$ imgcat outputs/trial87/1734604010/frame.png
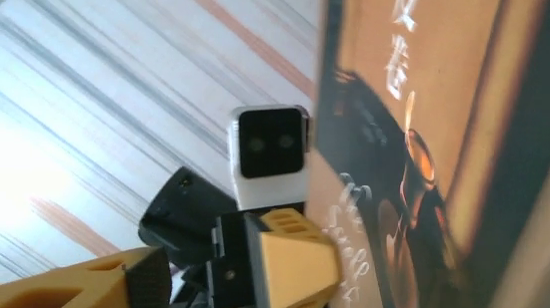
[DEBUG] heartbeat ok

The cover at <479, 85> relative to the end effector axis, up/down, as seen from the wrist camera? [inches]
up 1.8in
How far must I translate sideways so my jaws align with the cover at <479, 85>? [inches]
right 1.2in
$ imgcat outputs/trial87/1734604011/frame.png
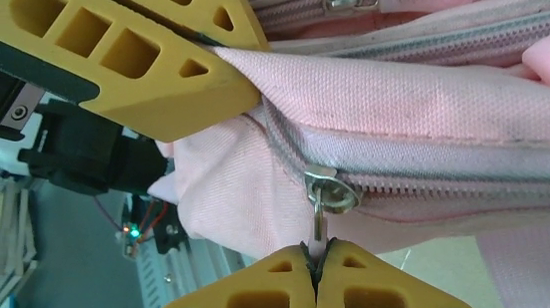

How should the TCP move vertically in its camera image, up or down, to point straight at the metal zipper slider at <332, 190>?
up
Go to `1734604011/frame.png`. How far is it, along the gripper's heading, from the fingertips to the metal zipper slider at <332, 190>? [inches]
approx. 0.2in
